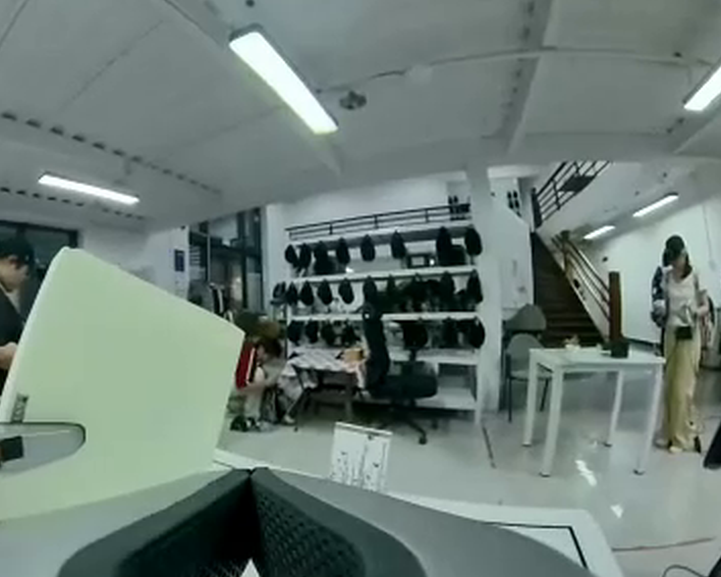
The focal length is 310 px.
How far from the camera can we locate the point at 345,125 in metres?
2.982

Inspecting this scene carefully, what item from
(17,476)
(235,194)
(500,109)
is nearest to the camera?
(17,476)

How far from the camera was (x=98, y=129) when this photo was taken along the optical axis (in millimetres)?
2017

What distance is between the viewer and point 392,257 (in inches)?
124.72

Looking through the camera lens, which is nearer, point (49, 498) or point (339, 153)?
point (49, 498)

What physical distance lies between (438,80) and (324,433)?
3089 mm

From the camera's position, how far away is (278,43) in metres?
1.781

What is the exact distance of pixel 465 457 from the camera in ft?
7.065

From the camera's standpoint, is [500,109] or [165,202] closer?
[500,109]

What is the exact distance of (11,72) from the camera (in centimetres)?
101.4

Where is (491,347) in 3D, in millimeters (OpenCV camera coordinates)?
(1342, 568, 3169)

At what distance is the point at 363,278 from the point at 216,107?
6.811ft

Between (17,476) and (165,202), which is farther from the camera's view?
(165,202)

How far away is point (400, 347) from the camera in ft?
10.123

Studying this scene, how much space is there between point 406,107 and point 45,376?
322.2cm

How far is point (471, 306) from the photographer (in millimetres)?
3019

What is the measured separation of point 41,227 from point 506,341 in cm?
648.0

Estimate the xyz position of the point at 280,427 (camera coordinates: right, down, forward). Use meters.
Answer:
(-0.673, 1.252, 2.549)

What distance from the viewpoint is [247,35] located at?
1291mm

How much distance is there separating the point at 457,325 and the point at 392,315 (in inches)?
24.08

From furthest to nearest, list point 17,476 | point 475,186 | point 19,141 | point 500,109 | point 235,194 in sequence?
point 235,194 → point 475,186 → point 500,109 → point 19,141 → point 17,476

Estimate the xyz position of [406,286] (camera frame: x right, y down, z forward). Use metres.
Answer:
(0.441, -0.020, 3.076)

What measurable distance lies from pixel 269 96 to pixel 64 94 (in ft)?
5.412
